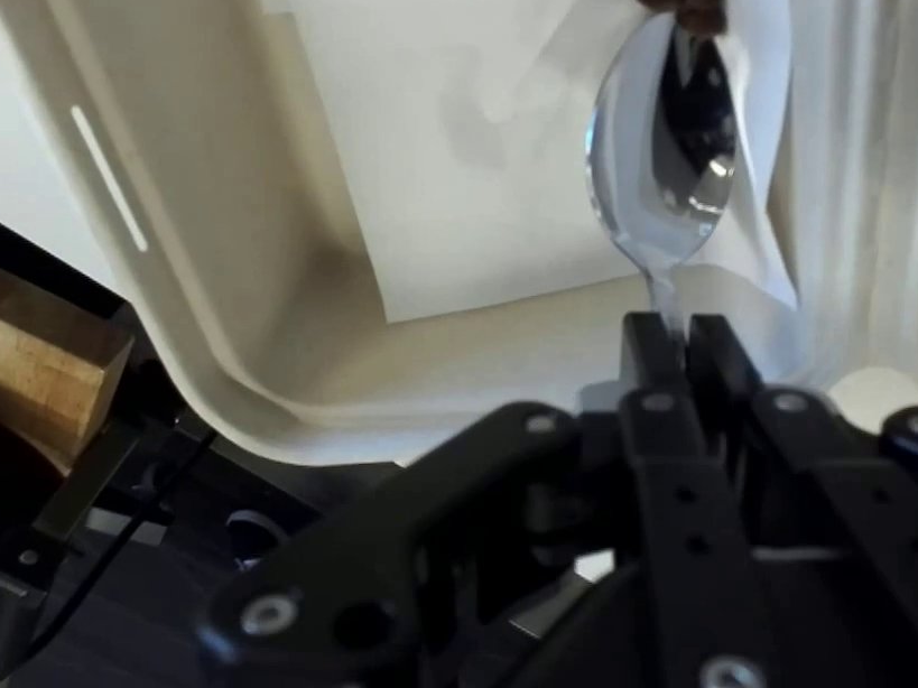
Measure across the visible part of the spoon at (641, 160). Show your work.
Real span ≈ 3.2 cm
Edge pixels: (588, 149), (733, 181)
Span in the image = √((733 - 588)² + (181 - 149)²) = 148 px
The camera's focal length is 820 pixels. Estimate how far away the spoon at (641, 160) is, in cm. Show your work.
Distance = focal length × real span / span in the image = 820 × 3.2 / 148 = 17.7 cm
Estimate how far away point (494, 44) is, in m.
0.190
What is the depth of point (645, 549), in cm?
8.8
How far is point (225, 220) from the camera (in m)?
0.208
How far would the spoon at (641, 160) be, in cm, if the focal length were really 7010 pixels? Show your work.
Distance = focal length × real span / span in the image = 7010 × 3.2 / 148 = 151.6 cm
